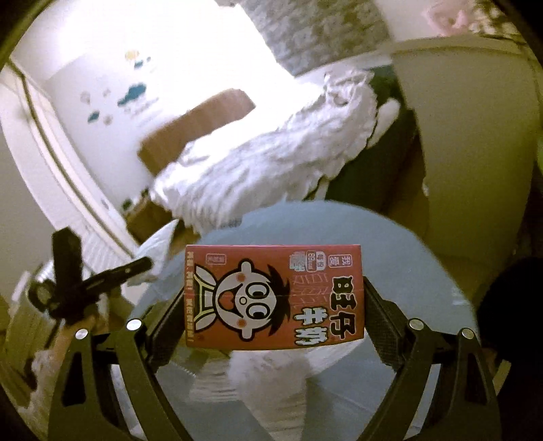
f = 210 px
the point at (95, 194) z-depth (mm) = 1394
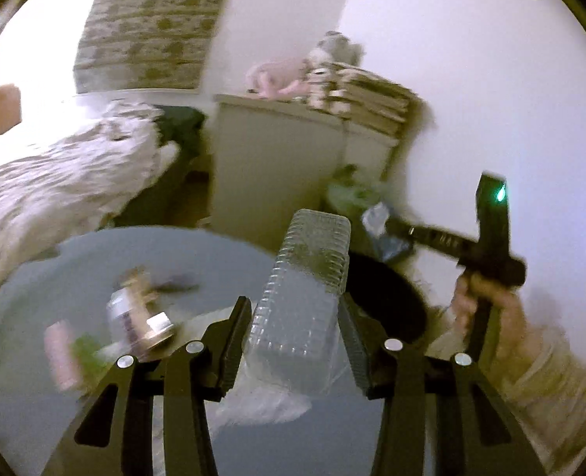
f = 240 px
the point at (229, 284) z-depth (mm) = 292
